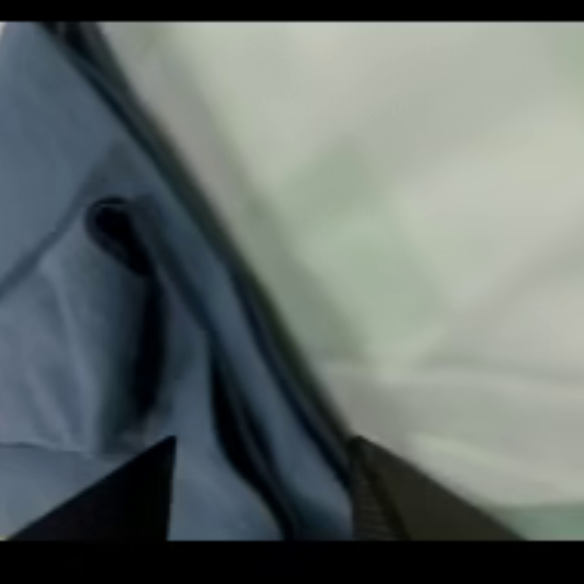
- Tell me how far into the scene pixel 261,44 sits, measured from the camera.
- Around 15.9 centimetres
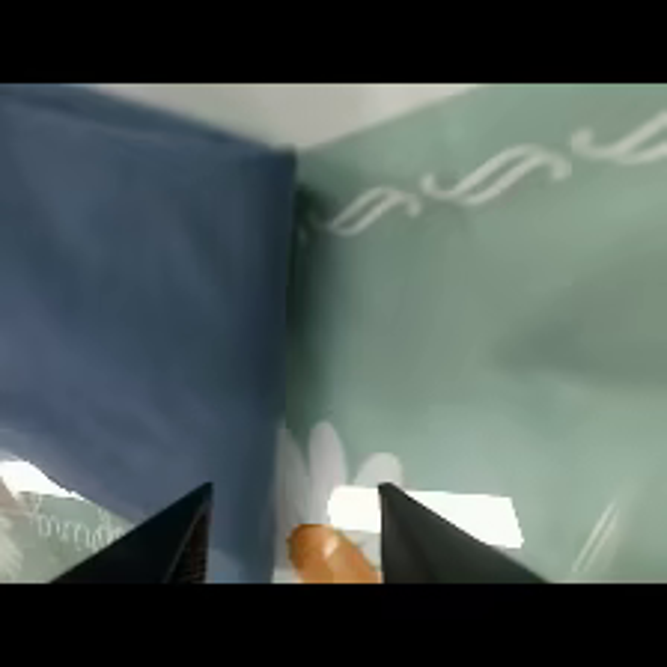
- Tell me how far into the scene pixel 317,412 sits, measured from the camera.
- Around 22.6 centimetres
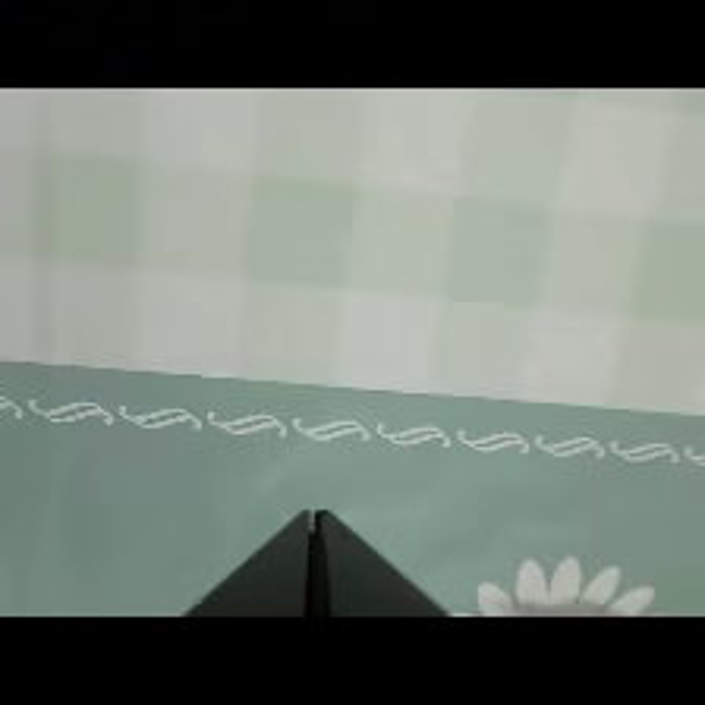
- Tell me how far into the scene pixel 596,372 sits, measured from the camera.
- Around 32.9 centimetres
